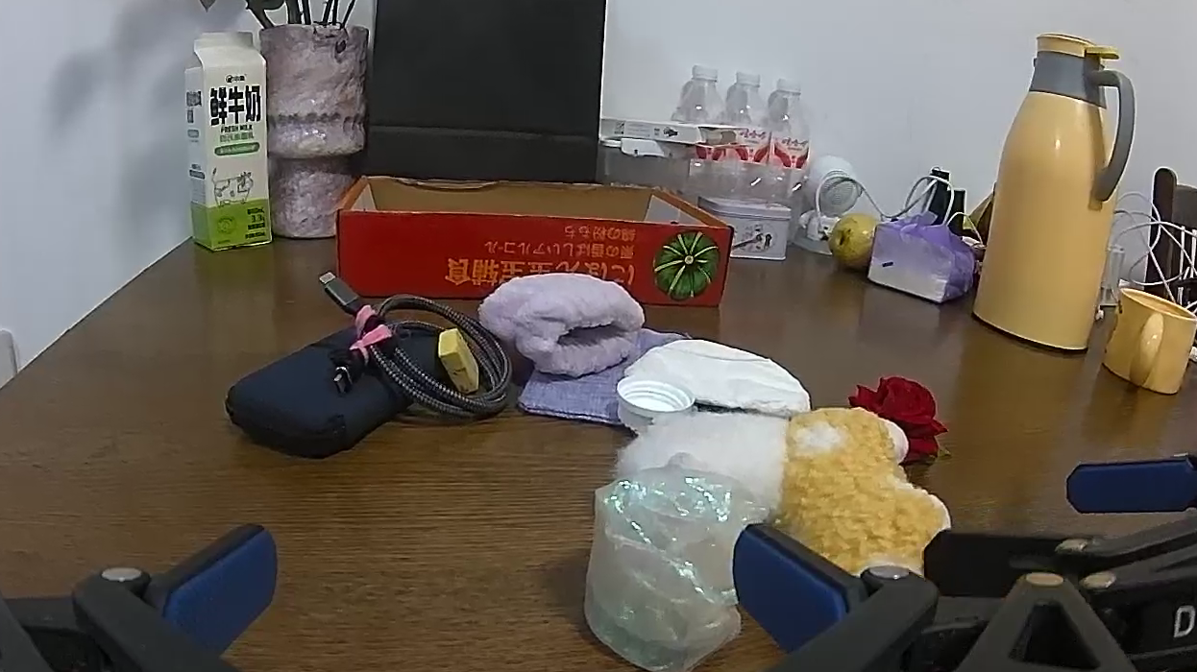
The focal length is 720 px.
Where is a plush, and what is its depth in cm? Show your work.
Location: (570, 323)
Edges: (561, 274), (561, 374)
Apparent size = 374 - 274 = 100 px
True size ~ 6.0 cm
Distance = focal length * true size / apparent size = 720 * 6.0 / 100 = 43.2 cm
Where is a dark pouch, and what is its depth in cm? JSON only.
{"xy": [293, 409], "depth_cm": 32.5}
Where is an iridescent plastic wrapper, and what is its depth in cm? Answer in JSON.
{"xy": [661, 600], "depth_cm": 20.0}
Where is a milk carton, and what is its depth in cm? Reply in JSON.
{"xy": [223, 84], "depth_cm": 65.9}
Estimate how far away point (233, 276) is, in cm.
62.0
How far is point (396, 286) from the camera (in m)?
0.569
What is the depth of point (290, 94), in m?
0.707
